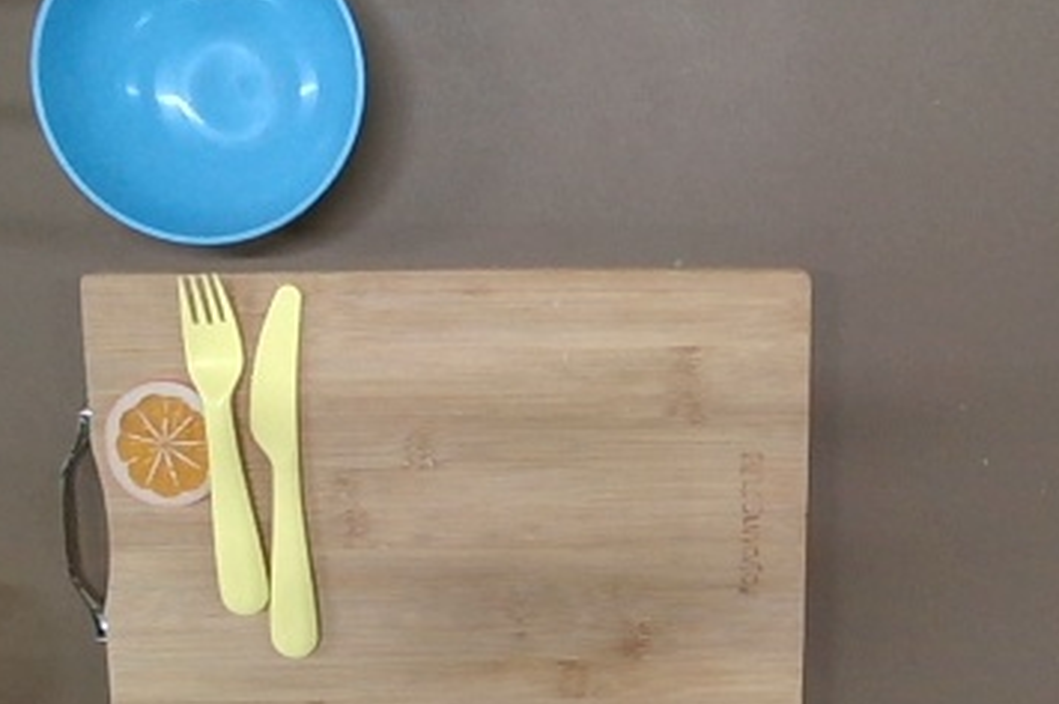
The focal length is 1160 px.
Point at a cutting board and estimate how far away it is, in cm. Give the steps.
Position in the image: (556, 457)
Opposite edges: (108, 519), (803, 519)
Span in pixels = 803 − 108 = 695 px
Actual span ≈ 32.2 cm
Depth = focal length × actual span / span in pixels = 1160 × 32.2 / 695 = 53.7 cm
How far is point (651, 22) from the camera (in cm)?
51.9
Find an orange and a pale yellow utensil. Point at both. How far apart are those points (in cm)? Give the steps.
Orange: at (159, 434), depth ≈ 52.5 cm
Pale yellow utensil: at (210, 332), depth ≈ 51.8 cm
Difference in the image plane ≈ 5.3 cm
Depth difference = 52.5 − 51.8 = 0.7 cm
Straight-line distance = √(difference in the image plane² + depth difference²) = √(5.3² + 0.7²) = 5.3 cm
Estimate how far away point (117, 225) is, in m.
0.528
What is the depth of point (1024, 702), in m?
0.568
